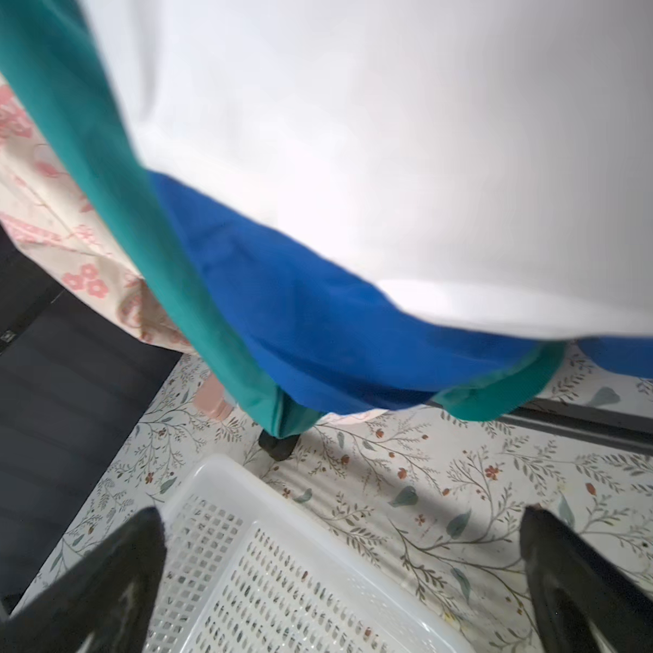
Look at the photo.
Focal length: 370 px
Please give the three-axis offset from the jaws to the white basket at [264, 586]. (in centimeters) 9.6 cm to the left; 34.5 cm down; 18.0 cm forward
